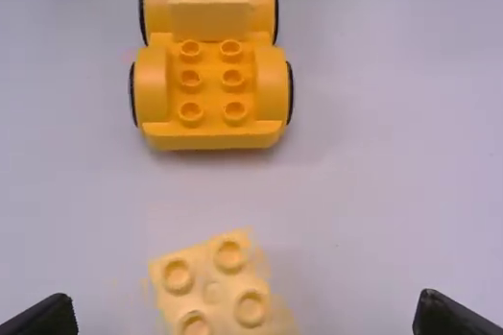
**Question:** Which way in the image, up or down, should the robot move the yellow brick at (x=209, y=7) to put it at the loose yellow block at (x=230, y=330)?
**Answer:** Down

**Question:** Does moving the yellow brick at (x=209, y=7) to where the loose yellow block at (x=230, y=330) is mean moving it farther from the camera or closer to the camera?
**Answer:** Closer

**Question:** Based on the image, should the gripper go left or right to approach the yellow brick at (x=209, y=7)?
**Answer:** Left

